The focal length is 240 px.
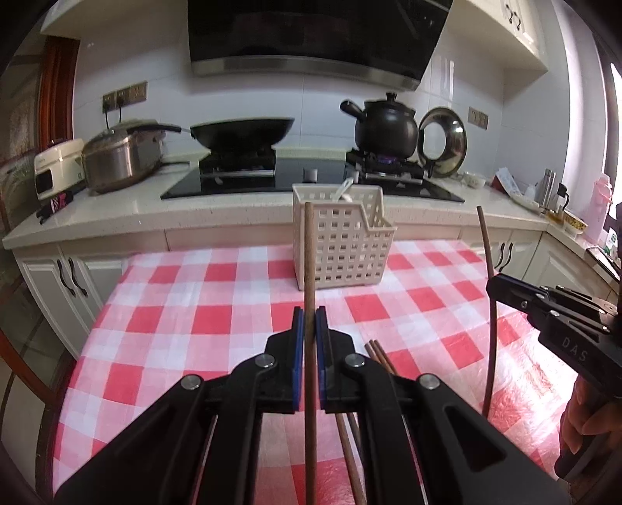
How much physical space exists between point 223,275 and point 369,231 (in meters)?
0.252

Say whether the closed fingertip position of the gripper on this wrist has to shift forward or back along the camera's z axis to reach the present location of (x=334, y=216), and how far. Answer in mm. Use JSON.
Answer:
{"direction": "forward", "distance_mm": 182}

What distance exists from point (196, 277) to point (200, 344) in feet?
0.489

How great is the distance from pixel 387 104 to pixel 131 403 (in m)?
0.862

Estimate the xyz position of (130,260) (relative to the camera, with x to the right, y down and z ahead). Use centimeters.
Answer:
(-39.4, 1.0, 41.8)

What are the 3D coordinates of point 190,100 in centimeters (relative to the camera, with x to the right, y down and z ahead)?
(-48.4, -62.9, 73.1)

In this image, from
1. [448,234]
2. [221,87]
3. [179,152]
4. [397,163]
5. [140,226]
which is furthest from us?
[179,152]

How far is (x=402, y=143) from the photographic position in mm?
630

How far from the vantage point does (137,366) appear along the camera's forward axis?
21.9cm

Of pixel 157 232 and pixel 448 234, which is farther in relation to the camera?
pixel 448 234

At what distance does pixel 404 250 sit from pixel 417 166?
34.5 cm

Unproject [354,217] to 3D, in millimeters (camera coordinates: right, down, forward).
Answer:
(60, -52, 317)

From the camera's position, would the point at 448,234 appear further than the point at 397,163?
No

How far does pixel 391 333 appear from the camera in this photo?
0.998 ft

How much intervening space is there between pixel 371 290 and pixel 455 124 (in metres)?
0.779

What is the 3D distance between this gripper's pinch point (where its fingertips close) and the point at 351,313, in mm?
220

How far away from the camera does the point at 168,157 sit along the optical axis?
82.3 centimetres

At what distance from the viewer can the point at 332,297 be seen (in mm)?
364

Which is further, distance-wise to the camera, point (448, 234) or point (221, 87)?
point (221, 87)

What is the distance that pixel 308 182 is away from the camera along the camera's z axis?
1.745 feet

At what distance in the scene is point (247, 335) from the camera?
29.0 centimetres

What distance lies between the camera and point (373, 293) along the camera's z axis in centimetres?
37.7

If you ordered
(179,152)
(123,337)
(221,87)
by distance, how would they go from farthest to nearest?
(179,152) > (221,87) > (123,337)

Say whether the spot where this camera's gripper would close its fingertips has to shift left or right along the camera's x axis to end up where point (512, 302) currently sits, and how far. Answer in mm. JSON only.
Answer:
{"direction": "right", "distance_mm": 147}

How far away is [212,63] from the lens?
0.599 m

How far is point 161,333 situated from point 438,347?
1.244ft

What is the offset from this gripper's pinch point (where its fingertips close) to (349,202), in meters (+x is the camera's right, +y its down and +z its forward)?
(0.051, -0.104, 0.172)
